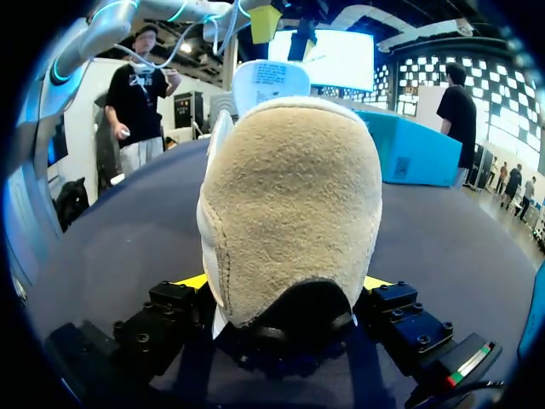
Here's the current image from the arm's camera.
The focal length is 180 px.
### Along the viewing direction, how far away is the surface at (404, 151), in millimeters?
292 mm.

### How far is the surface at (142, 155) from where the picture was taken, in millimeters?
907 mm.

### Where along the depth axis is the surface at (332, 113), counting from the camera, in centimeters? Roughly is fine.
5 cm.

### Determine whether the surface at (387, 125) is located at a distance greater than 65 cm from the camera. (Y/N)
N.

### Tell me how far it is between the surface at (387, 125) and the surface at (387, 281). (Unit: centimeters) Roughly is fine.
31 cm.

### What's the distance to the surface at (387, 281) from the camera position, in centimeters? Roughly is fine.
13 cm.

